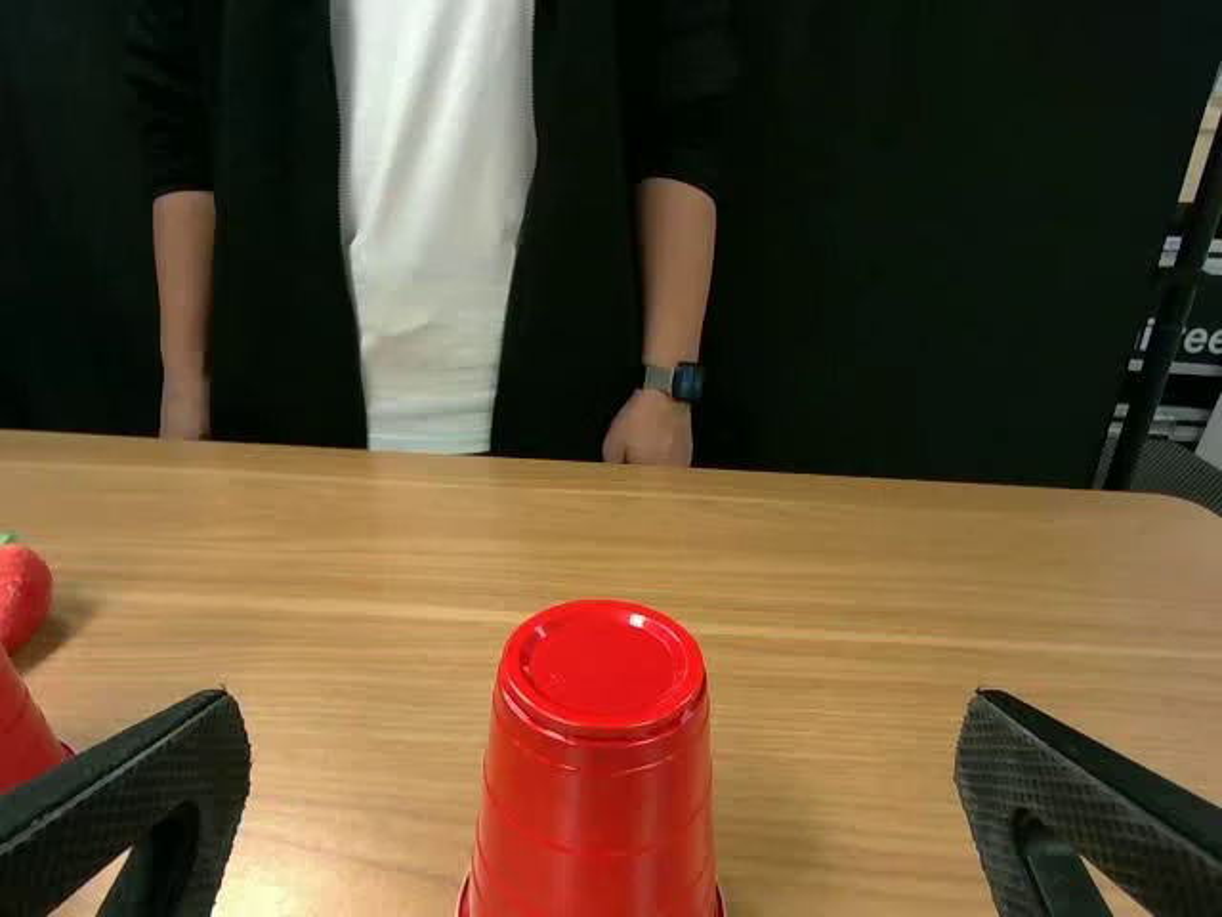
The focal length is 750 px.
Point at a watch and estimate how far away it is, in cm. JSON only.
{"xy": [680, 381], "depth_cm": 66.9}
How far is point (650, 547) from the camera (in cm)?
51.8
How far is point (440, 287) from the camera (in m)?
0.636
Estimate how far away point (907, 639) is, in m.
0.428
